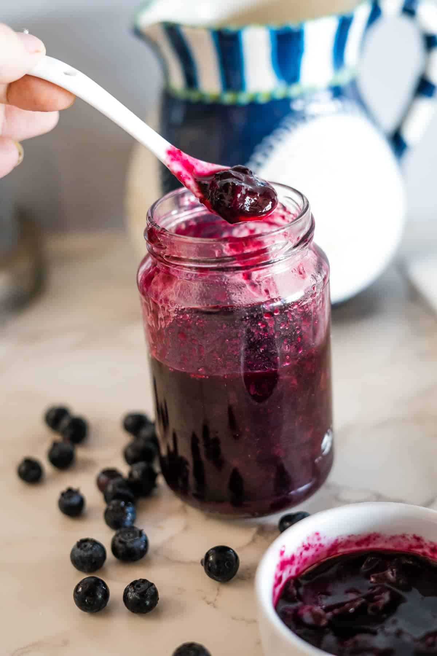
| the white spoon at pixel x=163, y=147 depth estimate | 47 cm. |
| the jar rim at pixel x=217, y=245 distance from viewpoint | 46 cm. |
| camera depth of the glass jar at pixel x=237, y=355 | 46 cm. |
